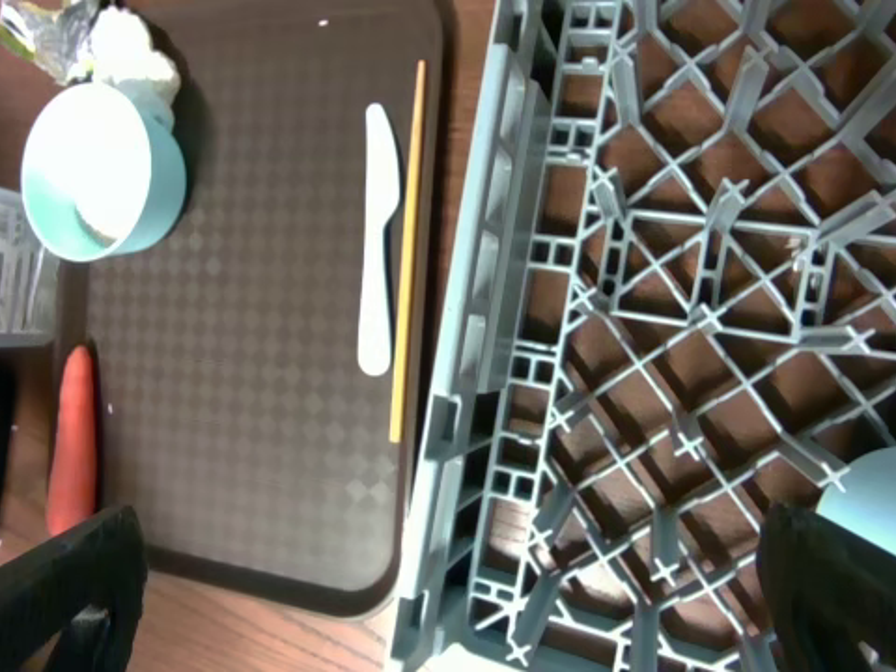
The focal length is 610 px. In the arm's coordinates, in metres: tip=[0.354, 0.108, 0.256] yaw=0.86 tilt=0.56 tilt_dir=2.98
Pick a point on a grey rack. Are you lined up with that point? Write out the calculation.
Grey rack: at (560, 588)
Spot straight below the gripper: (603, 416)
Error right in the picture ≈ -0.025 m
Error up in the picture ≈ -0.100 m
Picture right, in the arm's axes = (cos(yaw), sin(yaw)) = (cos(0.86), sin(0.86)) = (0.652, 0.758)
Picture up, in the arm's axes = (-sin(yaw), cos(yaw)) = (-0.758, 0.652)
Move = error right · picture right + error up · picture up = -0.025 · (0.652, 0.758) + (-0.100) · (-0.758, 0.652) = (0.060, -0.084) m
Goal = tip + move = (0.354, 0.108) + (0.060, -0.084) = (0.414, 0.024) m
Distance to move = √(0.060² + (-0.084)²) = 0.103 m
Lined up (within 0.02 m)? 0.103 ≥ 0.02, so no
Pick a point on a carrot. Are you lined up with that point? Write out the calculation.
Carrot: at (75, 460)
Spot straight below the gripper: (603, 416)
Error right in the picture ≈ -0.376 m
Error up in the picture ≈ -0.046 m
Picture right, in the arm's axes = (cos(yaw), sin(yaw)) = (cos(0.86), sin(0.86)) = (0.652, 0.758)
Picture up, in the arm's axes = (-sin(yaw), cos(yaw)) = (-0.758, 0.652)
Move = error right · picture right + error up · picture up = -0.376 · (0.652, 0.758) + (-0.046) · (-0.758, 0.652) = (-0.210, -0.315) m
Goal = tip + move = (0.354, 0.108) + (-0.210, -0.315) = (0.144, -0.207) m
Distance to move = √((-0.210)² + (-0.315)²) = 0.379 m
Lined up (within 0.02 m)? 0.379 ≥ 0.02, so no
